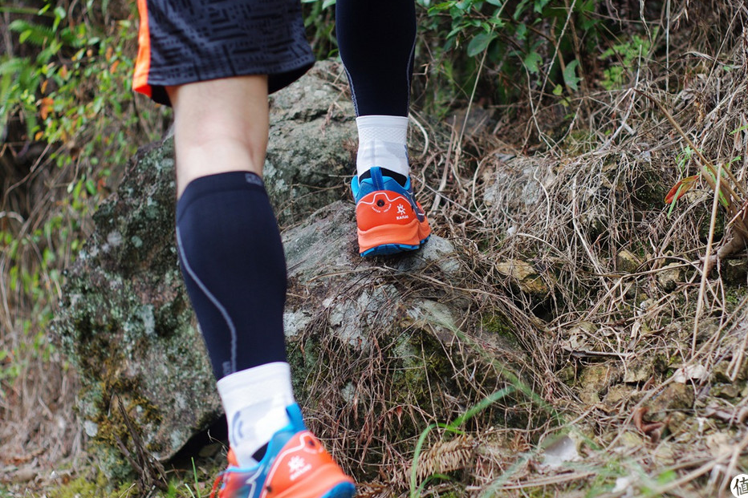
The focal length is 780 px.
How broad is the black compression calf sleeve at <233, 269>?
About 0.112 meters
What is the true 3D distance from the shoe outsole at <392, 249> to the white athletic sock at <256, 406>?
About 0.360 meters
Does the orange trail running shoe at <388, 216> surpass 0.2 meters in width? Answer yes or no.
No
